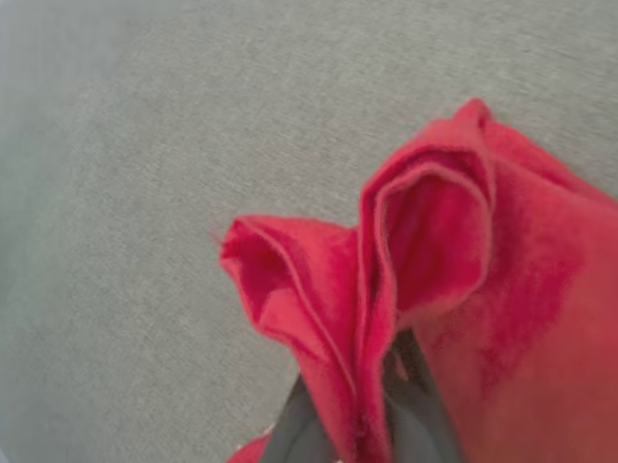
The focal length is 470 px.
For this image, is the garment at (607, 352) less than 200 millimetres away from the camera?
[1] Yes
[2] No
1
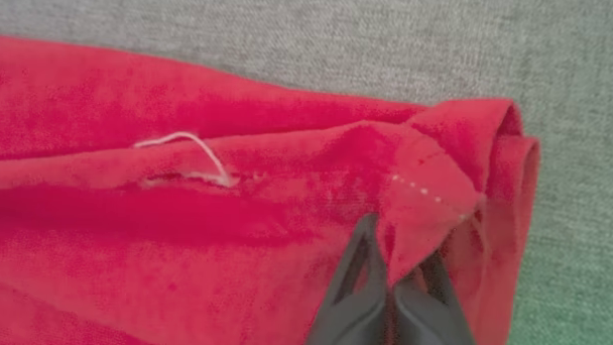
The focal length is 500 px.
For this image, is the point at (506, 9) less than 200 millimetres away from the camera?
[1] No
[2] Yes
2
